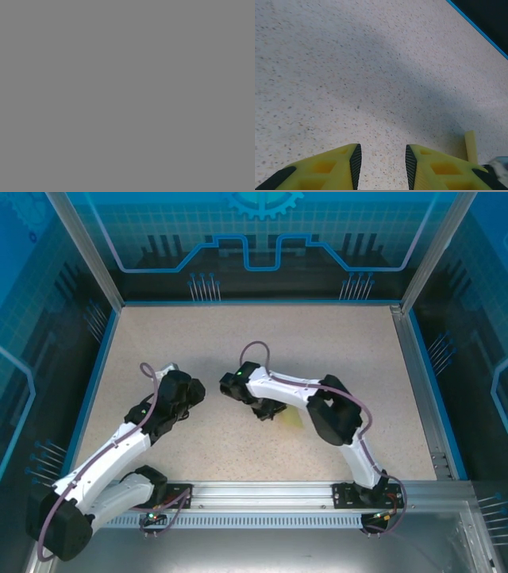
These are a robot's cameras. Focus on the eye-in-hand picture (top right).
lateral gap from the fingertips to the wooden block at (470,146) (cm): 18.4 right
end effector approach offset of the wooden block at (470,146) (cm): 17.4
